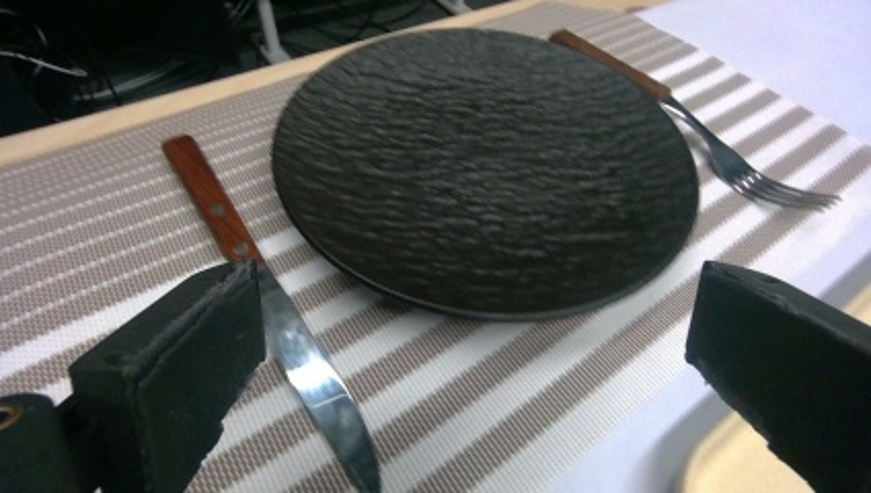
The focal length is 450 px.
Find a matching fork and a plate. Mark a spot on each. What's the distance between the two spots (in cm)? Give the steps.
Matching fork: at (750, 183), depth ~ 25.0 cm
Plate: at (485, 169), depth ~ 23.2 cm
Offset in the image plane ~ 15.2 cm
Depth offset = 25.0 - 23.2 = 1.8 cm
Distance = sqrt(offset in the image plane**2 + depth offset**2) = sqrt(15.2**2 + 1.8**2) = 15.3 cm
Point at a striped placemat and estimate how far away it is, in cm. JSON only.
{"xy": [494, 399], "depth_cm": 16.9}
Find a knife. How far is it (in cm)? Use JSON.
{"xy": [327, 401], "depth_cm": 16.2}
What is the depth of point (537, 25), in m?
0.361
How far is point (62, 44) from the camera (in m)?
1.111
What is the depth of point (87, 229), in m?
0.202
